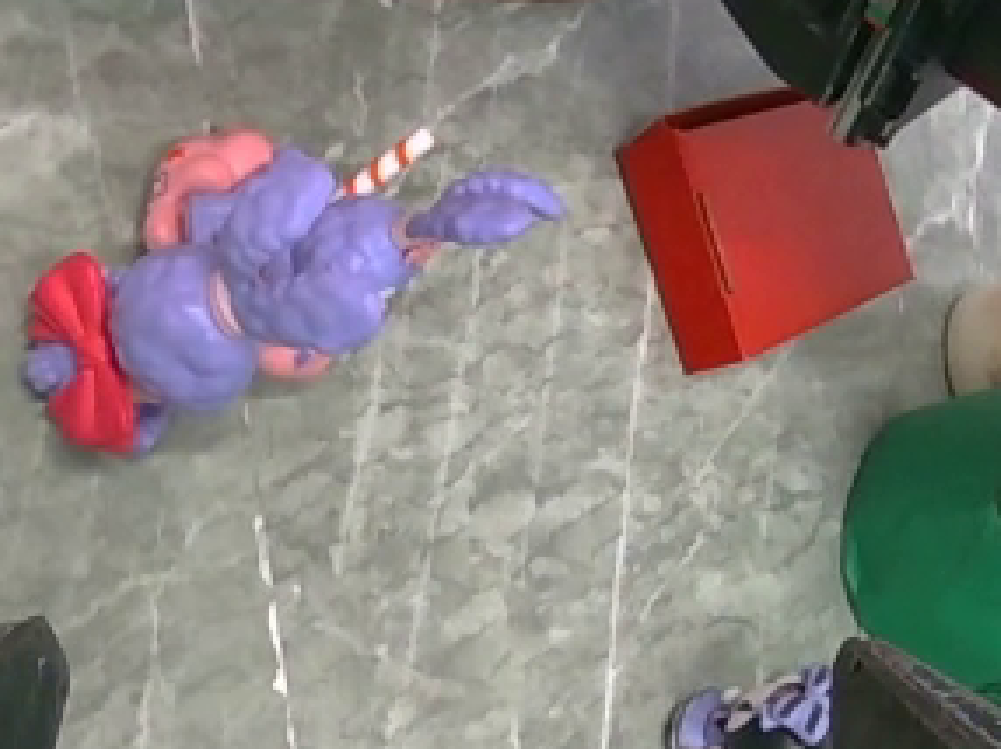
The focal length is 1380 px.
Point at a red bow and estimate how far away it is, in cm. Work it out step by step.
Location: (96, 414)
Edge pixels: (58, 264), (100, 449)
Size in pixels = √((100 - 58)² + (449 - 264)²) = 190 px
True size ≈ 4.1 cm
Depth = focal length · true size / size in pixels = 1380 · 4.1 / 190 = 29.8 cm
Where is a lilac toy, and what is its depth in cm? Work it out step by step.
Location: (281, 267)
Edge pixels: (240, 187), (326, 355)
Size in pixels = √((326 - 240)² + (355 - 187)²) = 189 px
True size ≈ 3.8 cm
Depth = focal length · true size / size in pixels = 1380 · 3.8 / 189 = 27.7 cm
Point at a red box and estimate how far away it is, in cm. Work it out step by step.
Location: (764, 222)
Edge pixels: (729, 104), (803, 330)
Size in pixels = √((803 - 729)² + (330 - 104)²) = 238 px
True size ≈ 8.3 cm
Depth = focal length · true size / size in pixels = 1380 · 8.3 / 238 = 48.1 cm
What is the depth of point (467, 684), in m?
0.385
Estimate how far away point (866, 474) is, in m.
0.532
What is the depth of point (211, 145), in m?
0.329
